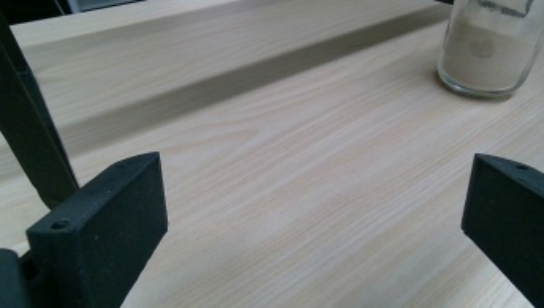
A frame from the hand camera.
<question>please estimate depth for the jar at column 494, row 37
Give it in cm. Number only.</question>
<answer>17.8</answer>
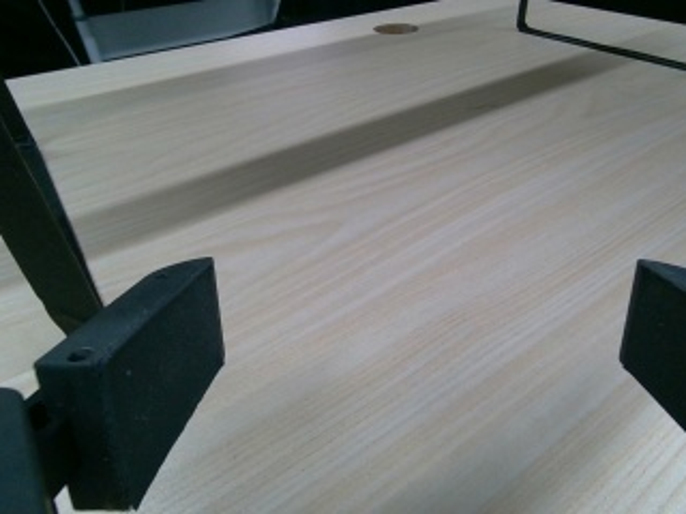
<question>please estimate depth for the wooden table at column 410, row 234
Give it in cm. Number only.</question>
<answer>18.0</answer>
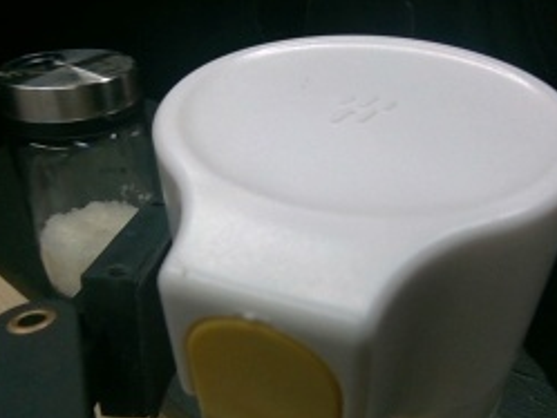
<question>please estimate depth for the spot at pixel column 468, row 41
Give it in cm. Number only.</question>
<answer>209.8</answer>
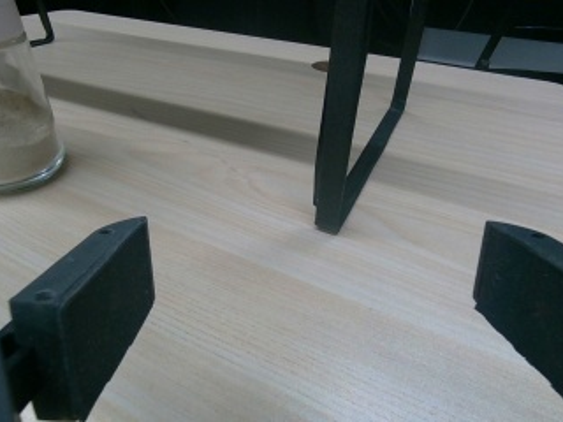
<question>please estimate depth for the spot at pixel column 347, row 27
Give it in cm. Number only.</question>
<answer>9.2</answer>
